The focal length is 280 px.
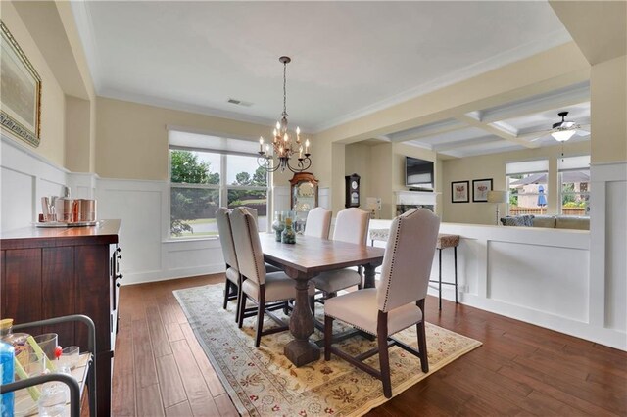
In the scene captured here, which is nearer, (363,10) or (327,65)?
(363,10)

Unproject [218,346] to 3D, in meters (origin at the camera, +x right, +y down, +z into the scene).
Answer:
(-0.76, 1.10, 2.28)

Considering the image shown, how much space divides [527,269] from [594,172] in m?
1.04

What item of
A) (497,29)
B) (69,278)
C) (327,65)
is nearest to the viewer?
(69,278)

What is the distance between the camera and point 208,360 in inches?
81.7

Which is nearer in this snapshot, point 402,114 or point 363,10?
point 363,10

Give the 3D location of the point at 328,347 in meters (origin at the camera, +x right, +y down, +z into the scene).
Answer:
(0.11, 1.00, 2.05)

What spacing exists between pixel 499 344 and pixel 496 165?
6149 mm

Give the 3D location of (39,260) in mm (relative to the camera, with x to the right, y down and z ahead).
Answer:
(-1191, 228, 1238)

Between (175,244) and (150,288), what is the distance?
28.9 inches

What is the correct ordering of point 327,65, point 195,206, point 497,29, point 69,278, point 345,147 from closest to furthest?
1. point 69,278
2. point 497,29
3. point 327,65
4. point 195,206
5. point 345,147

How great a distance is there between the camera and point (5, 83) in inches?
64.4

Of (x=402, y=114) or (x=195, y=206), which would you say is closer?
(x=402, y=114)

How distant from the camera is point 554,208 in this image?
619 cm

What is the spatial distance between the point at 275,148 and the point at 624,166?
9.63 feet

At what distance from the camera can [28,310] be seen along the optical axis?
1230 mm

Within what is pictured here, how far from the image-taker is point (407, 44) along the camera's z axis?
266 centimetres

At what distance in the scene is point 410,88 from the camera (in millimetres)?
3592

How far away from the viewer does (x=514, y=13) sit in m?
2.22

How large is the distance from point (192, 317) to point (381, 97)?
3.55 m

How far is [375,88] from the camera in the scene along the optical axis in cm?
363

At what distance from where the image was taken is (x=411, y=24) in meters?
2.39

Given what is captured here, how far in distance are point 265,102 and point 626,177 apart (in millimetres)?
3908
